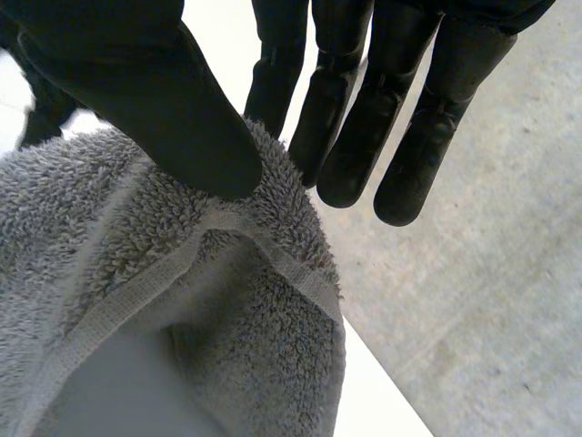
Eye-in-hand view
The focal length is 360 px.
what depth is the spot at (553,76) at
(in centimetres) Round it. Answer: 61
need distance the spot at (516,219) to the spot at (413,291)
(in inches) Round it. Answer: 9
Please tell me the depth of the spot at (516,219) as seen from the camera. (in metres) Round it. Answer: 0.60
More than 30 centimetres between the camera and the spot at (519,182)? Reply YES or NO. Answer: YES
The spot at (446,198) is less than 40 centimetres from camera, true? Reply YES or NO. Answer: NO
